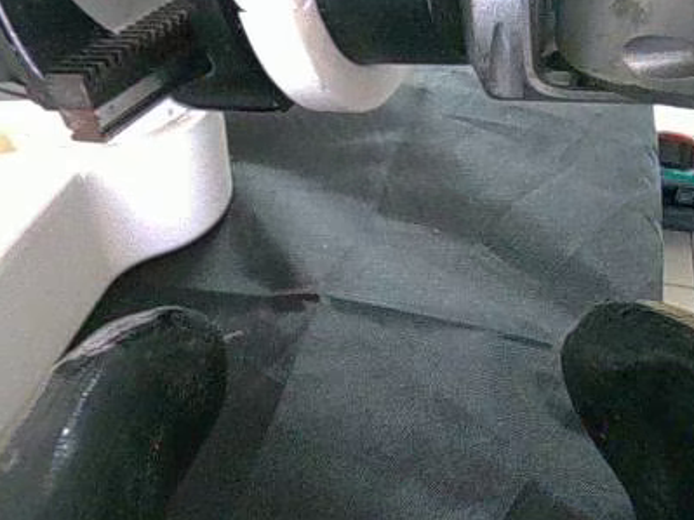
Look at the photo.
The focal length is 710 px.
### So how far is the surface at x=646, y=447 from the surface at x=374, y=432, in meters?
0.071

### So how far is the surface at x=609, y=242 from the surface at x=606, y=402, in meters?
0.107

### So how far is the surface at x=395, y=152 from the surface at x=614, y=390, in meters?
0.146

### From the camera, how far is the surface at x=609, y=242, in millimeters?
186

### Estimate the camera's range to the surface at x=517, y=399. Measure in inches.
5.8

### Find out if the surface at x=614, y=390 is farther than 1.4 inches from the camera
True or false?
true

